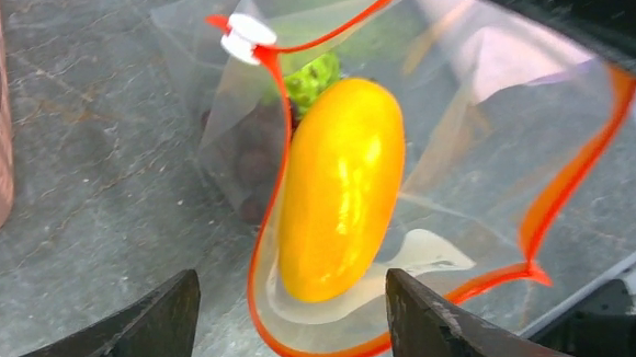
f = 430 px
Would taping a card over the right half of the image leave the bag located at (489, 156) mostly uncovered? no
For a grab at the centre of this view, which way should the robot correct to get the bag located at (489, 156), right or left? right
